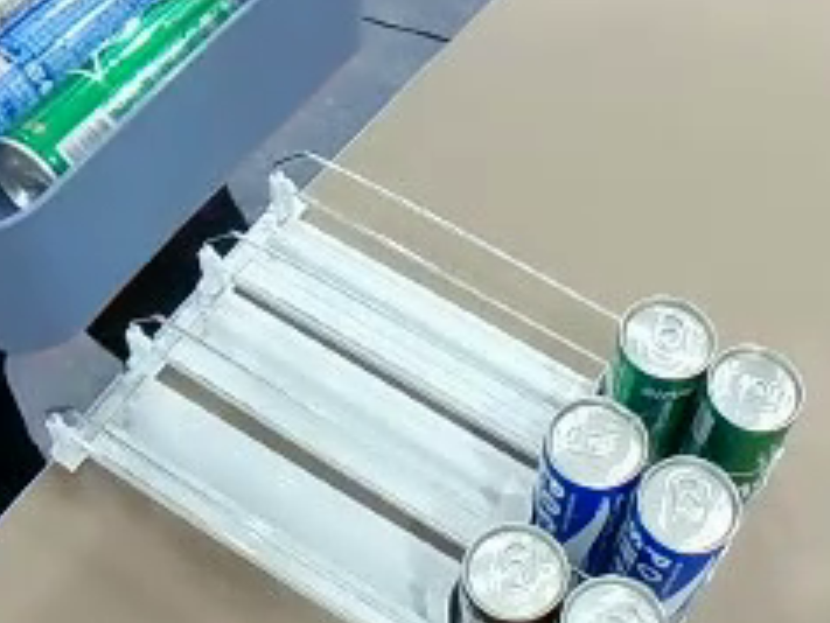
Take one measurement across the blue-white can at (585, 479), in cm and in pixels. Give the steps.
True size ≈ 4.6 cm
Edge pixels: (539, 457), (625, 498)
Size in pixels = √((625 − 539)² + (498 − 457)²) = 95 px
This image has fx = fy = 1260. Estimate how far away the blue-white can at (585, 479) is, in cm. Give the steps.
Distance = focal length × true size ÷ size in pixels = 1260 × 4.6 ÷ 95 = 61.0 cm
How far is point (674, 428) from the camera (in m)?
0.684
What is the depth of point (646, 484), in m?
0.607
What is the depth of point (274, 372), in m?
0.791
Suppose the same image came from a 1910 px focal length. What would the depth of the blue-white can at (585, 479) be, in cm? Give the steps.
Distance = focal length × true size ÷ size in pixels = 1910 × 4.6 ÷ 95 = 92.5 cm
